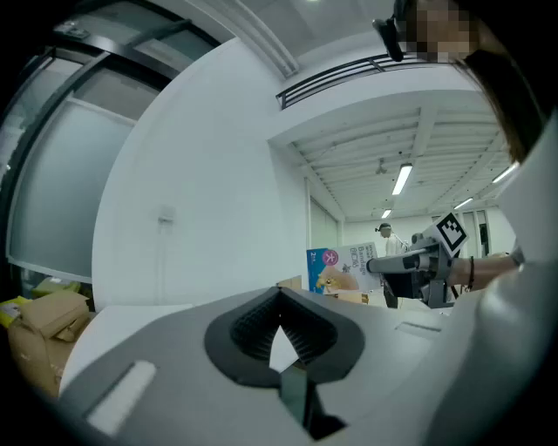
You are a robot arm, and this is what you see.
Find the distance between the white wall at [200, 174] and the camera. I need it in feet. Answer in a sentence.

The estimated depth of the white wall at [200, 174] from the camera is 2.7 ft.

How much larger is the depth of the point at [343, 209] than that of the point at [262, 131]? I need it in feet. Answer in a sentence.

Subtracting the depth of the point at [262, 131] from that of the point at [343, 209] gives 9.9 ft.

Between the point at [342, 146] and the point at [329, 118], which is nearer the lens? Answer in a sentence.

The point at [329, 118] and the point at [342, 146] differ in depth, and the closer of them is the point at [329, 118].

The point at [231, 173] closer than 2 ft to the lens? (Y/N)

N

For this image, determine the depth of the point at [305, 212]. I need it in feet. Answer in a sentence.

The distance from the camera to the point at [305, 212] is 7.5 ft.

